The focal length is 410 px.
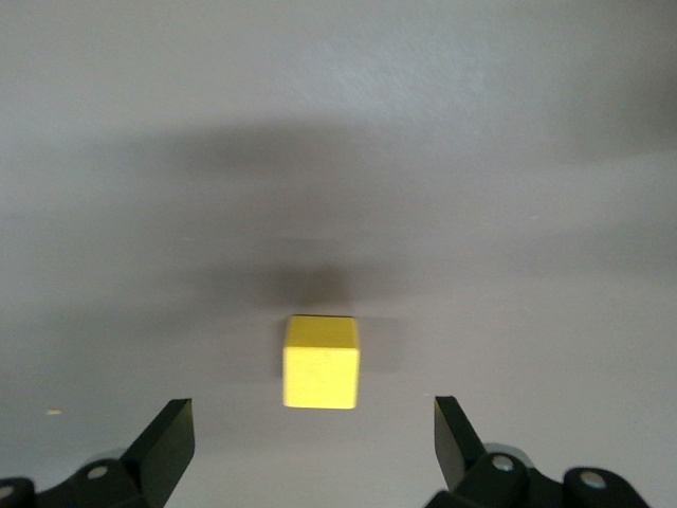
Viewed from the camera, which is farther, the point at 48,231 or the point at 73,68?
the point at 48,231

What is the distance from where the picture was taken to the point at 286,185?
29.1cm

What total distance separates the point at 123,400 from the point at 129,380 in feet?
0.070

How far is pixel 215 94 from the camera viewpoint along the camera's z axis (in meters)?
0.271

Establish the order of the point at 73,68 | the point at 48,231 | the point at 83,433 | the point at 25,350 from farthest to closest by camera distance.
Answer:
the point at 83,433 → the point at 25,350 → the point at 48,231 → the point at 73,68

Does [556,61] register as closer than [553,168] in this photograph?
Yes

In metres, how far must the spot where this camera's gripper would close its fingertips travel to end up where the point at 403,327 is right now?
0.174

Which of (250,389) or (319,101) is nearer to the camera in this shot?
(319,101)

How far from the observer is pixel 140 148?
0.281 meters

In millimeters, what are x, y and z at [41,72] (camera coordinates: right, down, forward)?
(-196, -120, 265)

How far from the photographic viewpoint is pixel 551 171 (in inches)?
11.45

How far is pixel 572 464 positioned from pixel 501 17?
37.8cm

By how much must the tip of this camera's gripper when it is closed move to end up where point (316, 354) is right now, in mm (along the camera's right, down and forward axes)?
(-5, 6, 112)

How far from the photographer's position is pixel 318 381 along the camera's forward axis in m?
0.282

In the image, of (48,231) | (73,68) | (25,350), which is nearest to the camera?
(73,68)

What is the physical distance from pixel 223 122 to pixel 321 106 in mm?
67

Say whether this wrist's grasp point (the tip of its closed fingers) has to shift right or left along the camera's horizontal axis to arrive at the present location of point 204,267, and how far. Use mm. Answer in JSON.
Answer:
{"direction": "left", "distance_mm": 92}

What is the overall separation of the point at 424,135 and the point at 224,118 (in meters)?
0.137

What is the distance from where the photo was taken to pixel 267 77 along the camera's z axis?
269mm

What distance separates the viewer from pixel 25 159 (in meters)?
0.281

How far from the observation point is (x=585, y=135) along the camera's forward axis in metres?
0.284

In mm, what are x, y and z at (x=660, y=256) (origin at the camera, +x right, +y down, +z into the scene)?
(246, 1, 312)

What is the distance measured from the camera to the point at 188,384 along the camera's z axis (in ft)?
1.110

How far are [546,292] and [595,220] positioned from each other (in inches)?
2.52

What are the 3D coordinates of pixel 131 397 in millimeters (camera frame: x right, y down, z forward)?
(-176, 119, 341)

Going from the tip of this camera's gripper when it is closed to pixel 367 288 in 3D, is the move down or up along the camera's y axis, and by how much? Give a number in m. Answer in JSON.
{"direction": "up", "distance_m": 0.035}

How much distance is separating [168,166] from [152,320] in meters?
0.121
